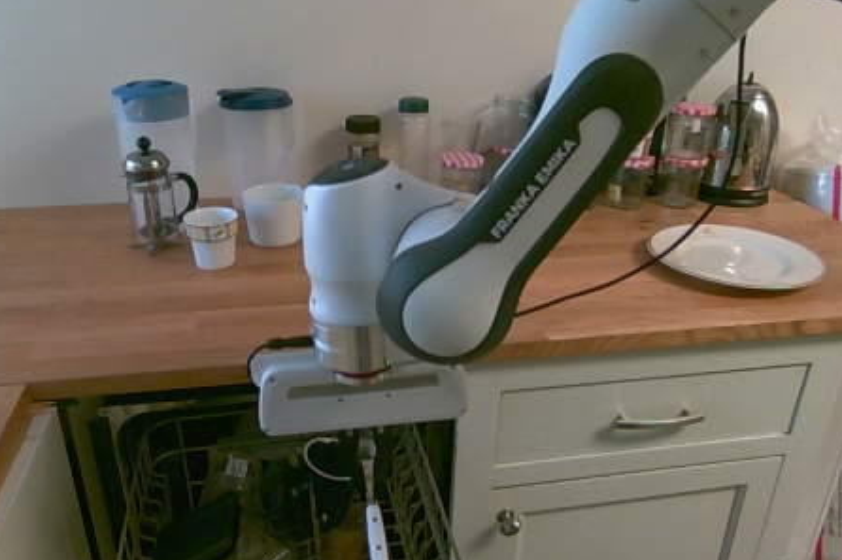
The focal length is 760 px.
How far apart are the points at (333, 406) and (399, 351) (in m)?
0.09
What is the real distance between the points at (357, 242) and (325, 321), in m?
0.08
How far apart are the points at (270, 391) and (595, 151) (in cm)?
36.4
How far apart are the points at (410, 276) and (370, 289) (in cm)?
10.7
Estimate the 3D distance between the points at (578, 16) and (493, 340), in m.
0.24
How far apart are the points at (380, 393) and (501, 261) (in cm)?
23.3
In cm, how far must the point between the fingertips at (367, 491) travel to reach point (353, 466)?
4.4
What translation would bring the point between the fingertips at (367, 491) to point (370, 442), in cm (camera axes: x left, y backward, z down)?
-0.4, 3.8, -5.9
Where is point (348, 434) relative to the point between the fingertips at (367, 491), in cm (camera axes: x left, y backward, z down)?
1.8, 4.4, -6.7
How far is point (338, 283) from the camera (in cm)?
63.7
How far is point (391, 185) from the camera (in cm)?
62.0
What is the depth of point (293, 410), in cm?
71.1
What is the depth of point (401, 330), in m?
0.55
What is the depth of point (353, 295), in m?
0.64
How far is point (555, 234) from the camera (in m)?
0.52
